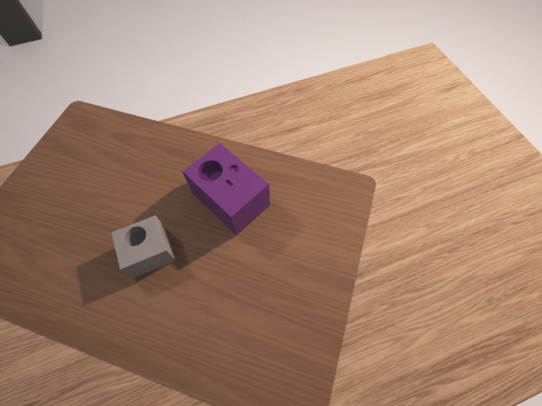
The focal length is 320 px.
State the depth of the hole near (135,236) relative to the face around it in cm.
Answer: 2.0
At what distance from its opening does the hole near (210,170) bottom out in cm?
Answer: 1.6
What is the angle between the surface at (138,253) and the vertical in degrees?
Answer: 90
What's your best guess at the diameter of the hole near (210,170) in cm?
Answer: 3.6
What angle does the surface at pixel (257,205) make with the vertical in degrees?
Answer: 0
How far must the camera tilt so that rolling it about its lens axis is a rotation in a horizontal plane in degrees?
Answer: 28
